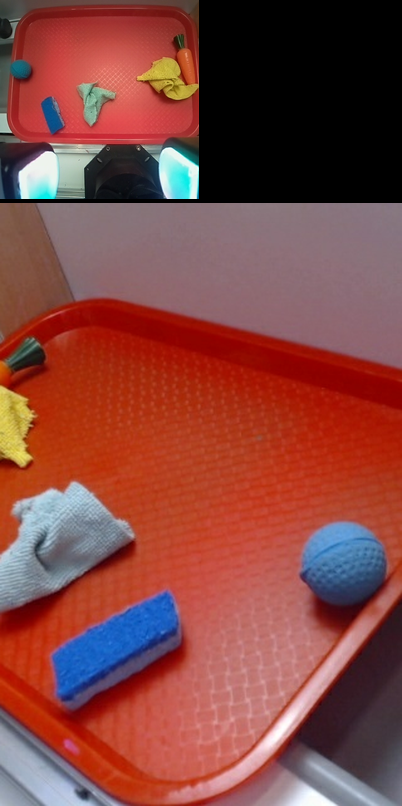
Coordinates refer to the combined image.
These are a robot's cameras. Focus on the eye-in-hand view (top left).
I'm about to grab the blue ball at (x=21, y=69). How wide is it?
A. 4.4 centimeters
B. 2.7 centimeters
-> A. 4.4 centimeters
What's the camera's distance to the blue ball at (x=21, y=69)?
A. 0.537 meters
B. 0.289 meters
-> B. 0.289 meters
